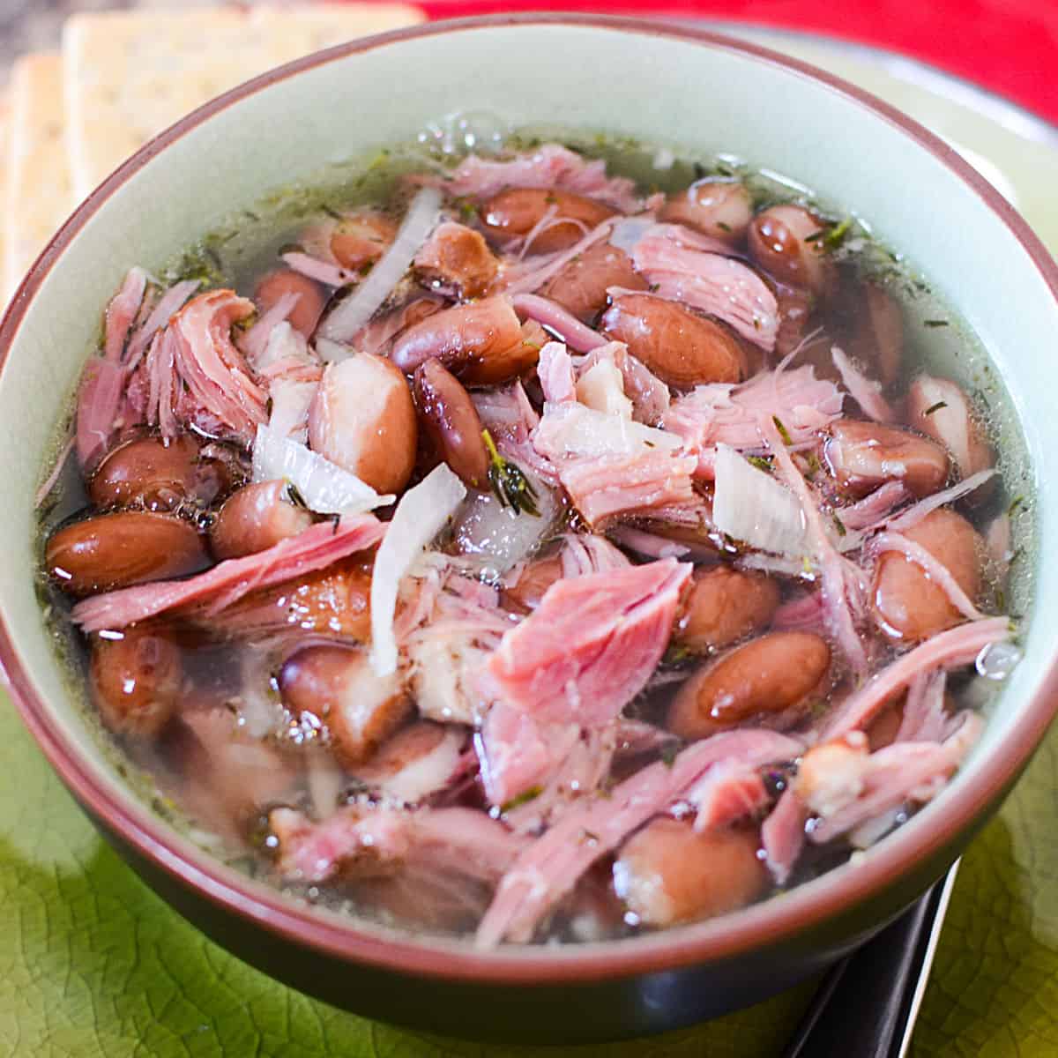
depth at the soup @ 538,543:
21.0 cm.
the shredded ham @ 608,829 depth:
18.9 cm.
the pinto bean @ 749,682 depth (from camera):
19.7 cm.
